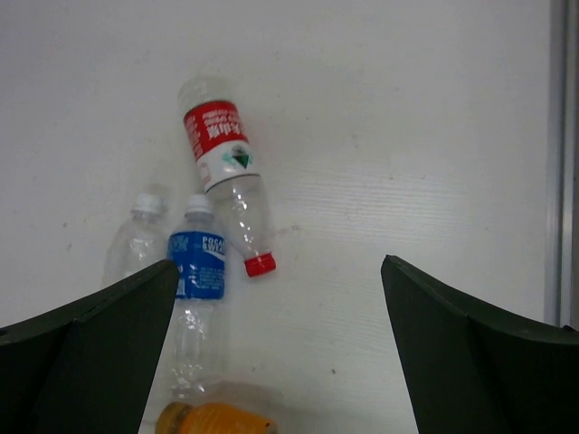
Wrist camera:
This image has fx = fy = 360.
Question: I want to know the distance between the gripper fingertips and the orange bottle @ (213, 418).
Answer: 27.2 cm

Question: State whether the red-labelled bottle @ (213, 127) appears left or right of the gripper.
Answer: left

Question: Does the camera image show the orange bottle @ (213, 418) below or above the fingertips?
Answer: below

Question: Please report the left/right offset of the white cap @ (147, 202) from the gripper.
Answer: left: 15.1 cm

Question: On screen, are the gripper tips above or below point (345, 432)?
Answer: above

